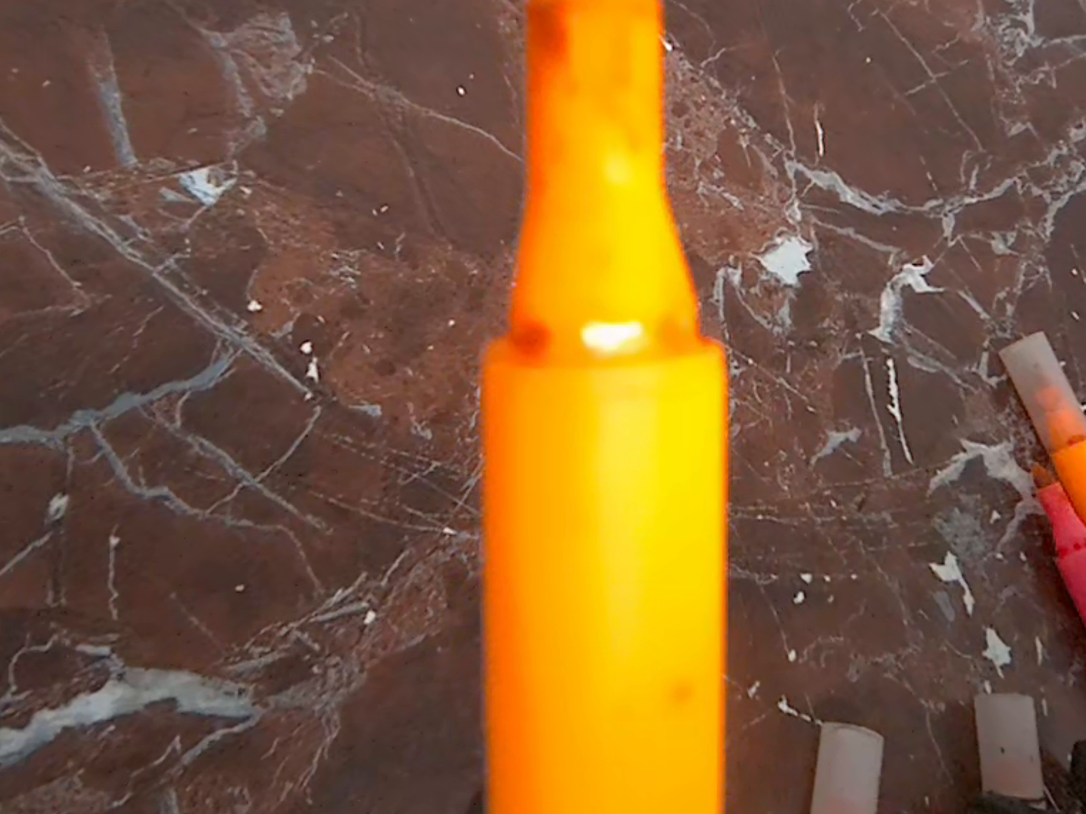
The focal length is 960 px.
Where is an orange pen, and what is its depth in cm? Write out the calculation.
Position in the image: (606, 374)
Edge pixels: (483, 508), (724, 508)
Span in the image = 724 - 483 = 241 px
True span ≈ 1.4 cm
Depth = focal length × true span / span in the image = 960 × 1.4 / 241 = 5.6 cm
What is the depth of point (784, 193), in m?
0.321
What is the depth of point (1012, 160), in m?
0.376
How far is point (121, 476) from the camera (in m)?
0.208
